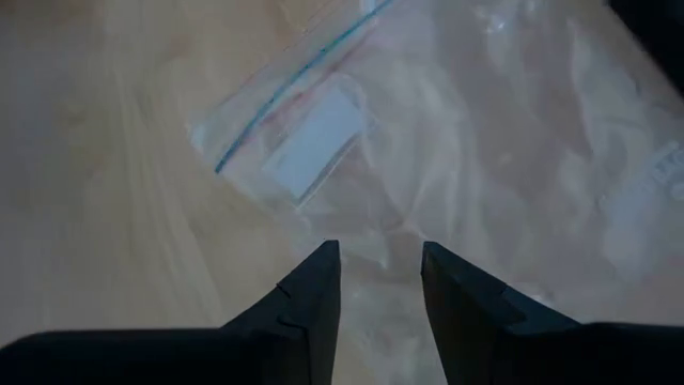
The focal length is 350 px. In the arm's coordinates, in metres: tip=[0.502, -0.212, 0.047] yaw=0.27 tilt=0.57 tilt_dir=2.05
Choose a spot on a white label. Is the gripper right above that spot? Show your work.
White label: at (300, 159)
Where the gripper would land: (382, 255)
Offset right in the image ≈ -0.036 m
Offset up in the image ≈ 0.042 m
Image right, in the arm's axes = (cos(yaw), sin(yaw)) = (cos(0.27), sin(0.27)) = (0.964, 0.267)
Image up, in the arm's axes = (-sin(yaw), cos(yaw)) = (-0.267, 0.964)
Move = offset right × image right + offset up × image up = -0.036 × (0.964, 0.267) + 0.042 × (-0.267, 0.964) = (-0.046, 0.031) m
Goal = tip + move = (0.502, -0.212) + (-0.046, 0.031) = (0.456, -0.181) m
Length of the move = √((-0.046)² + 0.031²) = 0.055 m
Lined up (within 0.02 m)? 0.055 ≥ 0.02, so no
